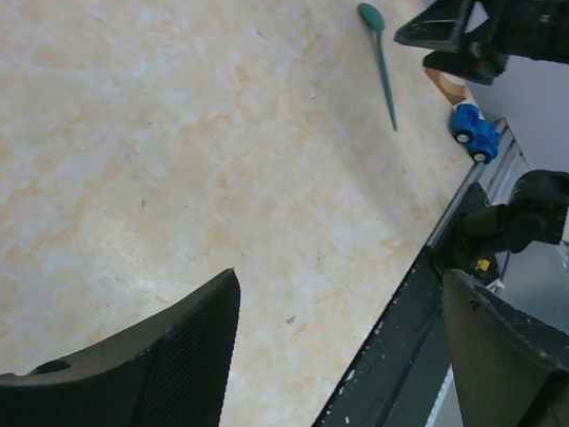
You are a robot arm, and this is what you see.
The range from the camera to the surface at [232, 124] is 16.4 inches.
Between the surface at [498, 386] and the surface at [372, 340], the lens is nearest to the surface at [498, 386].
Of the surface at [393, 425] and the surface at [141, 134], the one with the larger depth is the surface at [393, 425].
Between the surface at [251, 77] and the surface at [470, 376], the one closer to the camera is the surface at [470, 376].
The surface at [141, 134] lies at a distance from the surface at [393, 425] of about 13.9 inches.
